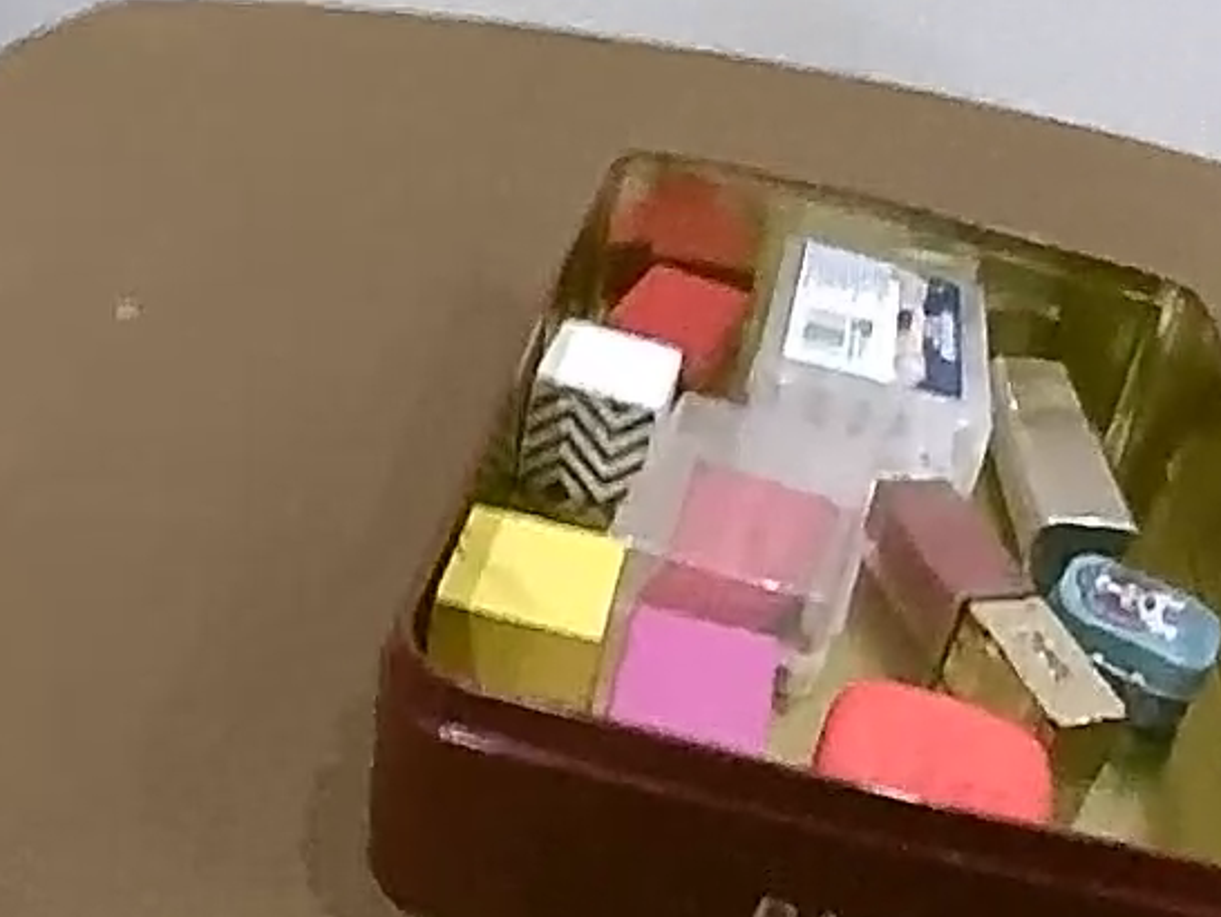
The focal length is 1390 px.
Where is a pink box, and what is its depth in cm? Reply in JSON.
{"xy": [696, 681], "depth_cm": 25.7}
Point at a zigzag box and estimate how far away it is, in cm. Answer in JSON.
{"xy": [600, 408], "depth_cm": 30.4}
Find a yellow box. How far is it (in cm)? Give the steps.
Position in the image: (533, 580)
Edges: (436, 586), (608, 626)
Size in the image = √((608 - 436)² + (626 - 586)²) = 177 px
Real size ≈ 3.1 cm
Depth = focal length · real size / size in the image = 1390 · 3.1 / 177 = 24.3 cm
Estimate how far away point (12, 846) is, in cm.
24.5
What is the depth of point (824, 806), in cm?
19.3
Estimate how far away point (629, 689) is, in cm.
25.2
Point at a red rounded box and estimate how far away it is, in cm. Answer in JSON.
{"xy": [942, 754], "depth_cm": 24.4}
